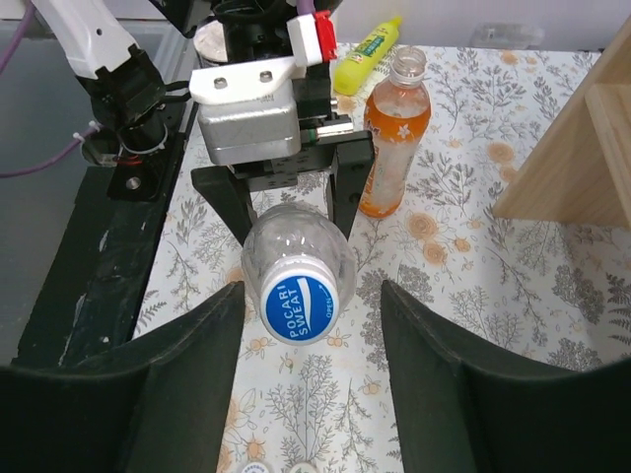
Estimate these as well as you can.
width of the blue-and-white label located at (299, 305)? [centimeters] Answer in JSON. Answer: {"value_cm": 2.5}
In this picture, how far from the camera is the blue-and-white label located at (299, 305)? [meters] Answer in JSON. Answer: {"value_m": 0.141}
